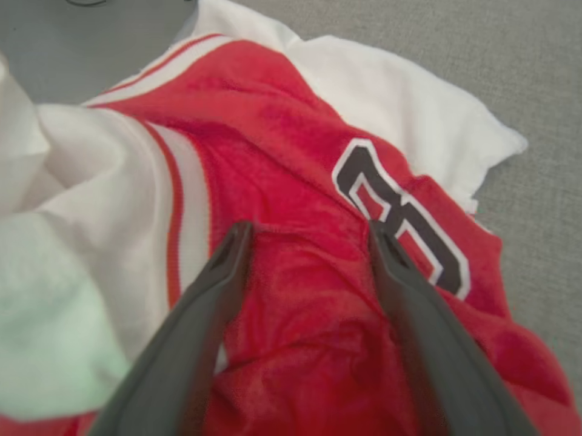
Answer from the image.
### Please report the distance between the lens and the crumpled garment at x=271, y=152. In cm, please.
11.9

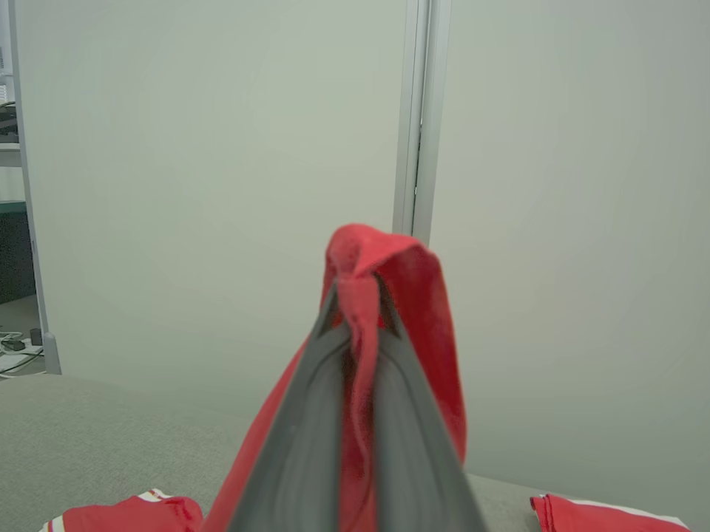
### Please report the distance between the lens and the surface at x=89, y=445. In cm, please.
43.7

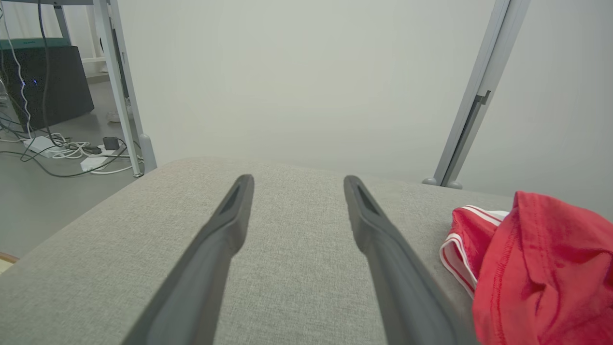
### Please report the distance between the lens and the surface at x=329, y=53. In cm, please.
59.6

